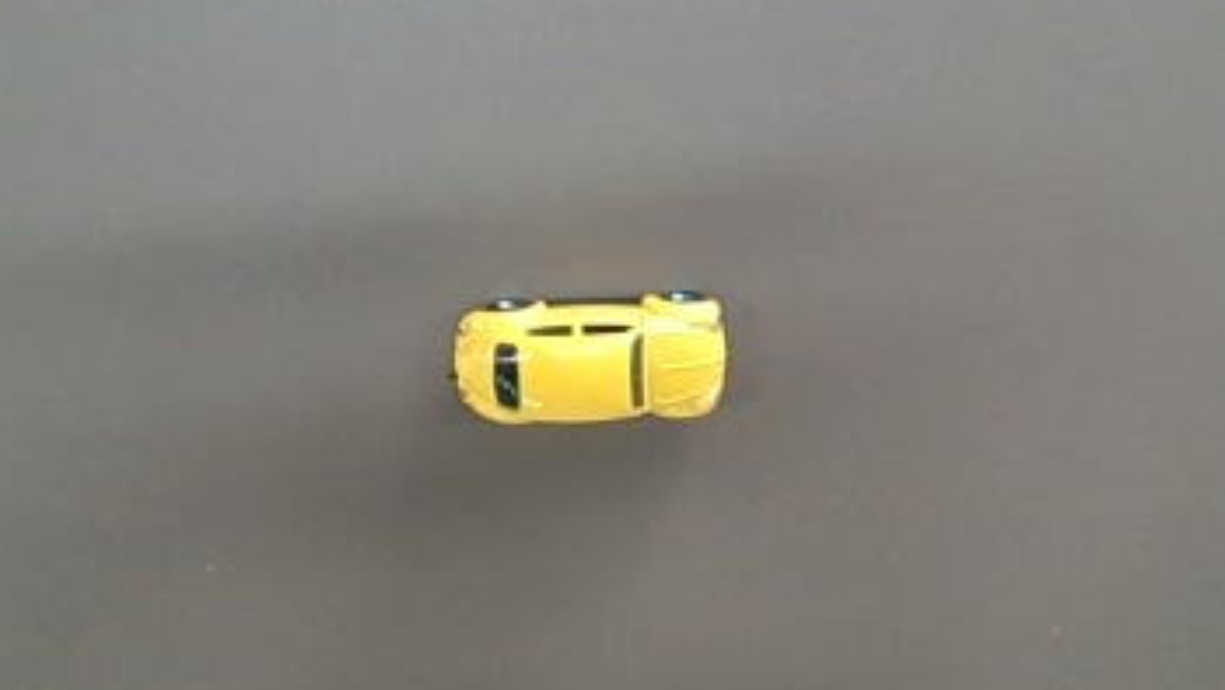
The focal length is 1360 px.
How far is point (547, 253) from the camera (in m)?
0.539
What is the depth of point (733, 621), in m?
0.571
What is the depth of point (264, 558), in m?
0.557
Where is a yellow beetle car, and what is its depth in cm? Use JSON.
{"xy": [537, 359], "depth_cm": 51.1}
